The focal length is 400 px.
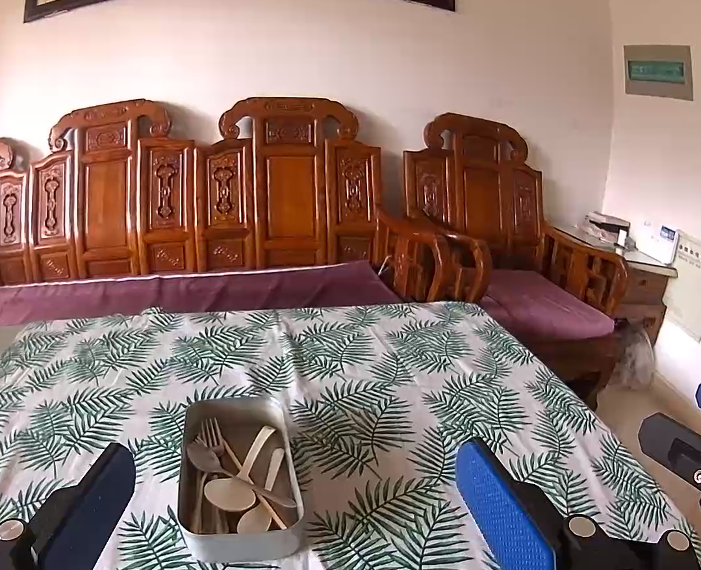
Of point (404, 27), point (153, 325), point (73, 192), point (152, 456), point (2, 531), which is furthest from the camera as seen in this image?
point (404, 27)

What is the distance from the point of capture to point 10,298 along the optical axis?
3.461 feet

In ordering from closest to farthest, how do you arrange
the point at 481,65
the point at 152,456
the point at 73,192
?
the point at 152,456
the point at 73,192
the point at 481,65

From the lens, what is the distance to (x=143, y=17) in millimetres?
1147

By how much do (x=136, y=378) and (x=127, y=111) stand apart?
1.153m

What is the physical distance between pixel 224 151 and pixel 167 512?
128.9 centimetres

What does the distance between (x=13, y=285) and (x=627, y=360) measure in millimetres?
2658

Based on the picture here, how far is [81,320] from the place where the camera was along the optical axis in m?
0.732

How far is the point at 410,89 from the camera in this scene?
1.498m

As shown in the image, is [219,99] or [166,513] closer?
[166,513]

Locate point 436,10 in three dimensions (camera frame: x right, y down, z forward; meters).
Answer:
(0.406, -1.184, 1.397)

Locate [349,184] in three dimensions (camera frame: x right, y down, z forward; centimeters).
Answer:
(0.1, -38.1, 149.2)

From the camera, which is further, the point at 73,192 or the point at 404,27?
the point at 404,27

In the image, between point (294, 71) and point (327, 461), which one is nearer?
point (327, 461)

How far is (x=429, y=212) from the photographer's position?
1582 millimetres

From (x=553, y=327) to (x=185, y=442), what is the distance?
3.669 feet

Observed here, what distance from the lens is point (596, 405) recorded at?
1352 mm

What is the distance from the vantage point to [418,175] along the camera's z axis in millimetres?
1557

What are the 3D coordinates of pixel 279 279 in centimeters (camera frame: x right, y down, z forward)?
(-23.6, -2.1, 132.7)

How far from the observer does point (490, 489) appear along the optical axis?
9.4 cm

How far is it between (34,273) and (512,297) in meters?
1.783

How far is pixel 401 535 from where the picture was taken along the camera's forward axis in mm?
361

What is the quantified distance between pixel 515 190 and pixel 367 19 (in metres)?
0.956
